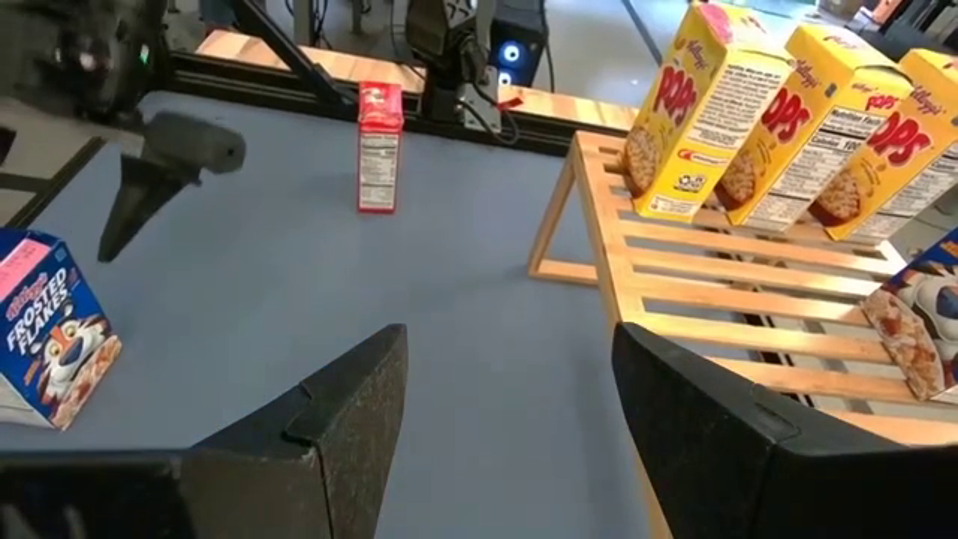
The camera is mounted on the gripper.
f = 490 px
Operator: Would you say the blue cereal box at (x=62, y=343) is left or right of the gripper?
Robot: left
Operator: Check which is nearer my gripper tips — the yellow cereal box at (x=843, y=92) or the small red cardboard cereal box at (x=380, y=96).
Robot: the yellow cereal box
Operator: I need the approach-axis distance from the fingertips to the blue cereal box at (x=62, y=343). (Unit: cm)
Robot: 17.9 cm
